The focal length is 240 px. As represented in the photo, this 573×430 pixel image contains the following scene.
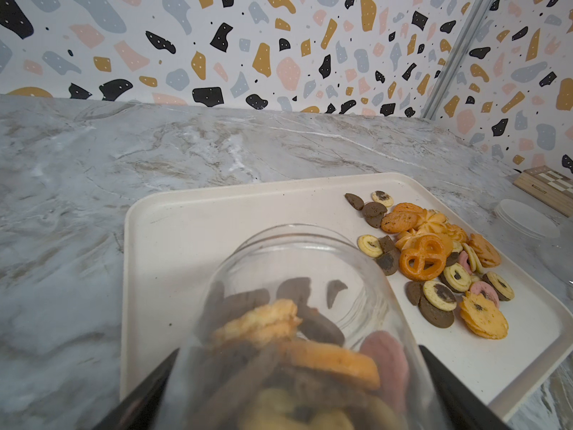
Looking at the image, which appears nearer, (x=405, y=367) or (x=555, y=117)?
(x=405, y=367)

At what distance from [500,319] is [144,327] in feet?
0.940

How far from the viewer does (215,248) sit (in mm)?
221

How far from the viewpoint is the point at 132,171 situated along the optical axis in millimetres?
287

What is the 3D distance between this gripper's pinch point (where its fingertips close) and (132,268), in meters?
0.159

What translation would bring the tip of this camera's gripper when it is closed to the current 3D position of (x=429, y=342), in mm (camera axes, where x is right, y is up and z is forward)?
(110, -44, 92)

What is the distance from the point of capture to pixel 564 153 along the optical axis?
0.500 meters

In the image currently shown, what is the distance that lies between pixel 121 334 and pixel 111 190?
16.0 cm

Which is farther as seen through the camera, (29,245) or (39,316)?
(29,245)

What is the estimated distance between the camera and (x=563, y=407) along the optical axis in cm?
16.6

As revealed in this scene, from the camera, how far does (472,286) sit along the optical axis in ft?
0.733

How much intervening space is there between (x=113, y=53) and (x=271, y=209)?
1.188 ft

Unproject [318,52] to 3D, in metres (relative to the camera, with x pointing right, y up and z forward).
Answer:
(0.071, 0.327, 0.529)

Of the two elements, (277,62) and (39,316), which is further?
(277,62)

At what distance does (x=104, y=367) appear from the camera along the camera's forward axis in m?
0.147

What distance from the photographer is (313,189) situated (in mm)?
317

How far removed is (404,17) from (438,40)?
147 mm

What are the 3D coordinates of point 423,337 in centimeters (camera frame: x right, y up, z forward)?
(11.4, -9.5, 18.8)

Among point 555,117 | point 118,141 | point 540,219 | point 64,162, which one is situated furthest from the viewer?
point 555,117

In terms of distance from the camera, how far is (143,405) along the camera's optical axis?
6.9cm

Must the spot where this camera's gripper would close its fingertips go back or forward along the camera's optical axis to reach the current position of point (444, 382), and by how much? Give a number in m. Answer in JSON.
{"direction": "back", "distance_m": 0.026}

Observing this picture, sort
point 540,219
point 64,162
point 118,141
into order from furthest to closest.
1. point 540,219
2. point 118,141
3. point 64,162

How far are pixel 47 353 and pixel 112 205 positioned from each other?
0.130 m

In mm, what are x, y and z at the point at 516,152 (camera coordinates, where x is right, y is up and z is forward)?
(588, 149, 576)

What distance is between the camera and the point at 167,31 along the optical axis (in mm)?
415

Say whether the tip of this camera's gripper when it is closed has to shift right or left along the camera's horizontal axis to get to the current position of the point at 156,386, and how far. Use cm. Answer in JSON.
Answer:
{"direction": "left", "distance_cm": 4.7}

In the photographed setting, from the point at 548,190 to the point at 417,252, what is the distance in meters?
0.427
